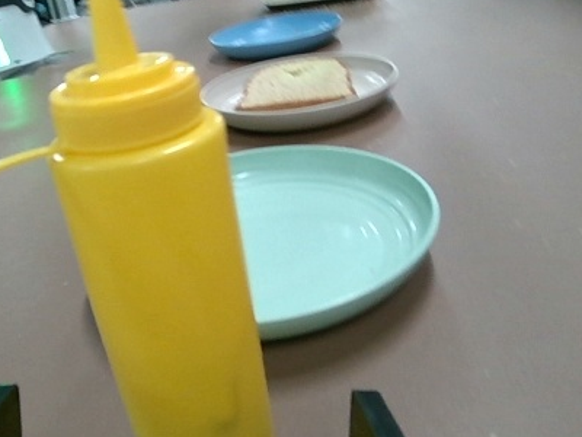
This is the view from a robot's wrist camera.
Panning which way, right or left, would be a mistake if you want the yellow squeeze bottle at (138, 153) centred in the shot?
1) right
2) left
1
From the viewpoint of someone looking back toward the camera, is the yellow squeeze bottle at (138, 153) on their left or right?
1) right
2) left
1
